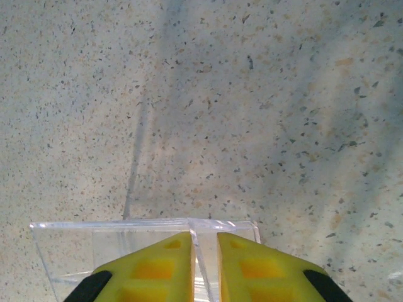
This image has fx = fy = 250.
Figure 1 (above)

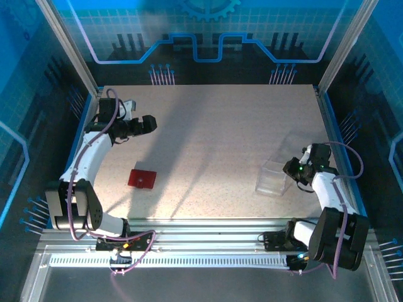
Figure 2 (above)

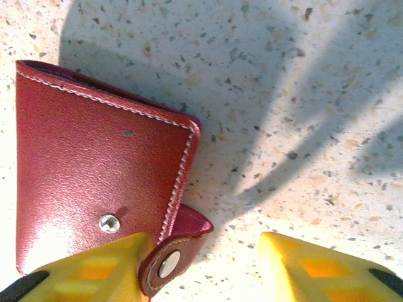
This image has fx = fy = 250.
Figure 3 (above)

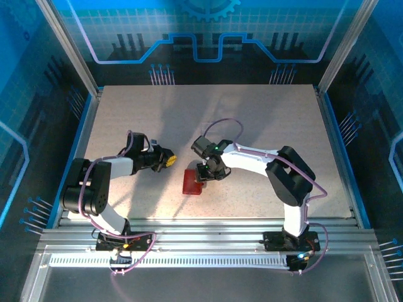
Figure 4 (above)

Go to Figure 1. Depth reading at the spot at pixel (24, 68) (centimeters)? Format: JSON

{"estimate_cm": 22.9}

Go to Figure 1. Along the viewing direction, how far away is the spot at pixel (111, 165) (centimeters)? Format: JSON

{"estimate_cm": 18.6}

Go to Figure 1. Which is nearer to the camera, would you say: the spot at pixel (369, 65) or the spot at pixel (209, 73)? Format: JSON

{"estimate": "spot at pixel (369, 65)"}

